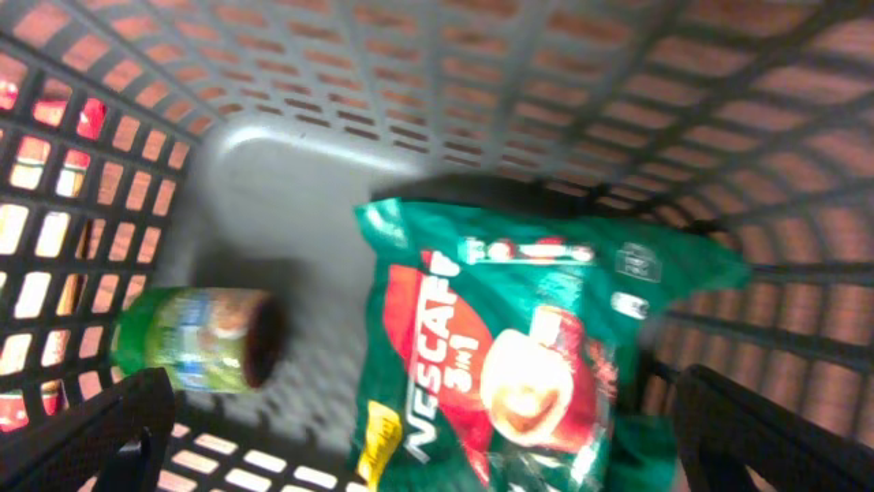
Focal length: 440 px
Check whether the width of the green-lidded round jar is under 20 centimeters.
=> Yep
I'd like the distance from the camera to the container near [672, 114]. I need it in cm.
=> Approx. 17.8 centimeters
